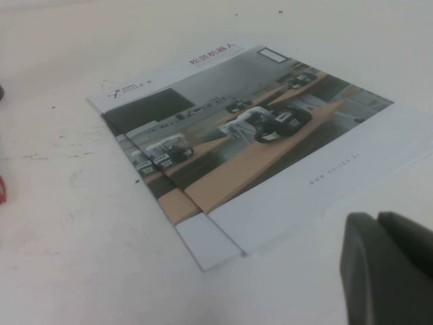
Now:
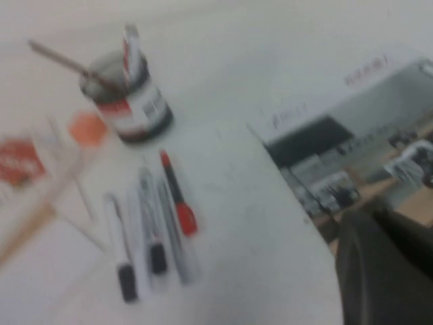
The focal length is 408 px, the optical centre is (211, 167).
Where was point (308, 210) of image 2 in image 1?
[140, 170]
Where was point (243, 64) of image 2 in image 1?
[92, 50]
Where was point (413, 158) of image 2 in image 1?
[247, 120]
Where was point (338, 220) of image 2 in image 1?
[170, 175]
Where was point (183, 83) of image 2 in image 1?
[21, 66]
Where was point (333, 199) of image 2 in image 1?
[166, 157]
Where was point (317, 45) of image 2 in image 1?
[168, 36]
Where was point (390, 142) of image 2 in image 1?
[227, 109]
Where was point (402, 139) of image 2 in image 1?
[239, 106]
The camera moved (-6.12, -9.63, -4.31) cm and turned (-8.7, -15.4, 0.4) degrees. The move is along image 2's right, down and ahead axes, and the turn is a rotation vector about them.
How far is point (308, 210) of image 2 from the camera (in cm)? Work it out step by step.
Same point in image 1: (140, 170)
Lens distortion: small
Without the rotation = (140, 170) rotated by (8.7, 15.4, -0.4) degrees = (250, 108)
Disparity in y = 108 - 210 = -102 px
Pixels from centre = 108 - 167 = -59 px
Depth = (focal length · move down - pixels from centre · move ahead) / disparity = (408 · (-9.63) - (-59) · (-4.31)) / (-102) = (-3929.04 - 254.29) / (-102) = -4183.33 / (-102) = 41.0 cm
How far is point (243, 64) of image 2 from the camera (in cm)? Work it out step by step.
Same point in image 1: (92, 50)
Lens distortion: small
Without the rotation = (92, 50) rotated by (8.7, 15.4, -0.4) degrees = (201, -14)
Disparity in y = -14 - 64 = -78 px
Pixels from centre = -14 - 167 = -181 px
Depth = (focal length · move down - pixels from centre · move ahead) / disparity = (408 · (-9.63) - (-181) · (-4.31)) / (-78) = (-3929.04 - 780.11) / (-78) = -4709.15 / (-78) = 60.4 cm
